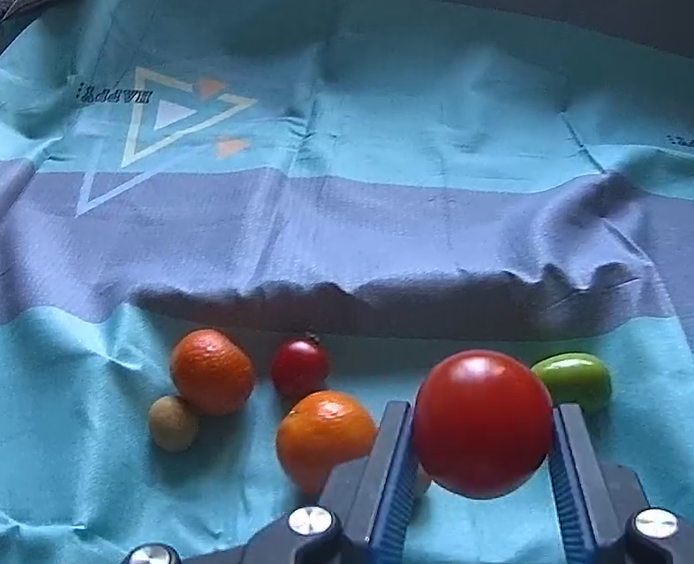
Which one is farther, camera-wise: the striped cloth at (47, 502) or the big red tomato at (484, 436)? the striped cloth
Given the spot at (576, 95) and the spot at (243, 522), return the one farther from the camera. the spot at (576, 95)
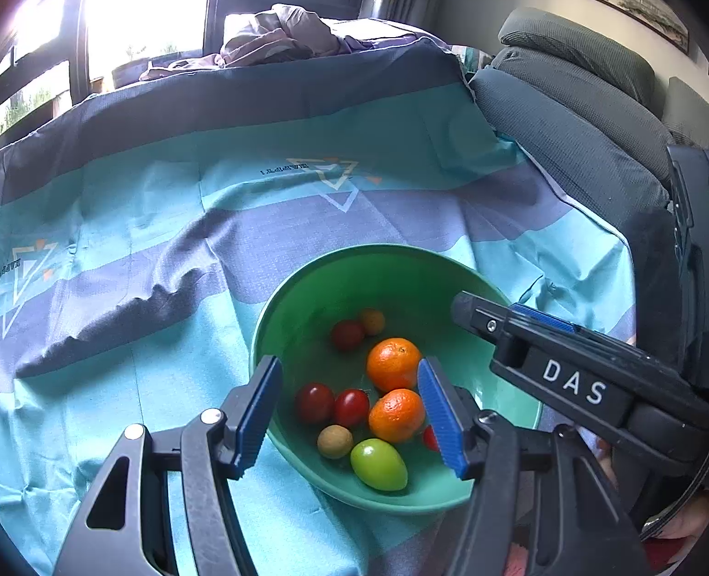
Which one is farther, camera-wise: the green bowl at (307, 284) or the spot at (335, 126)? the spot at (335, 126)
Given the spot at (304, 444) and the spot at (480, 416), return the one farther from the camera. the spot at (304, 444)
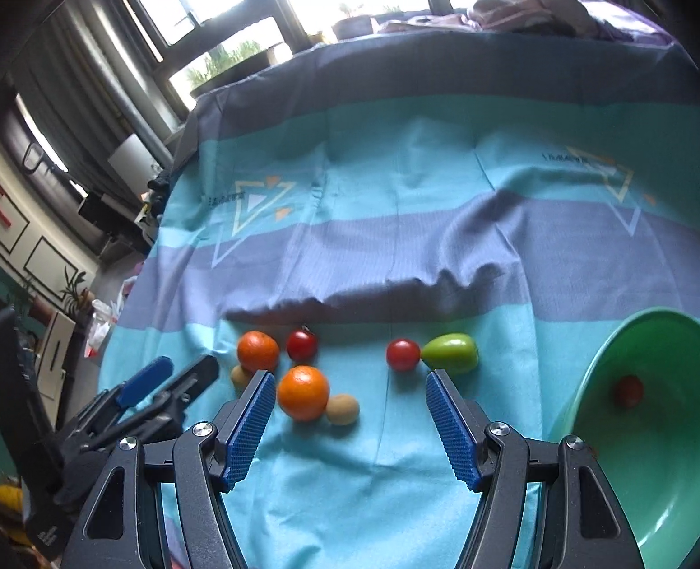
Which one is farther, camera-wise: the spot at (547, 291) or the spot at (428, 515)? the spot at (547, 291)
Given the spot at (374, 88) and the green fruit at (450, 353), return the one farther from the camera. the spot at (374, 88)
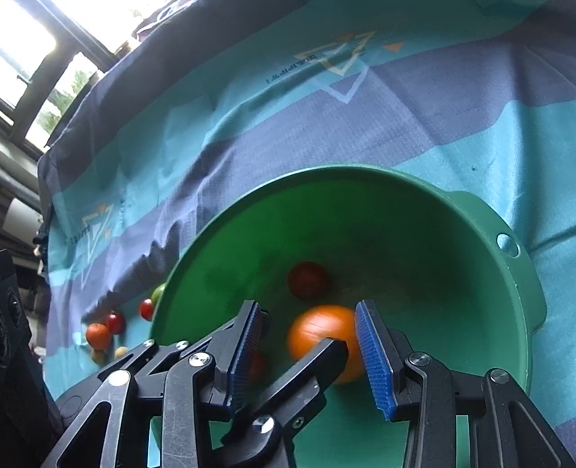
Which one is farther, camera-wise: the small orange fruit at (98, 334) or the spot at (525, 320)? the small orange fruit at (98, 334)
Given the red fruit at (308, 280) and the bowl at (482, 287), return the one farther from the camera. the red fruit
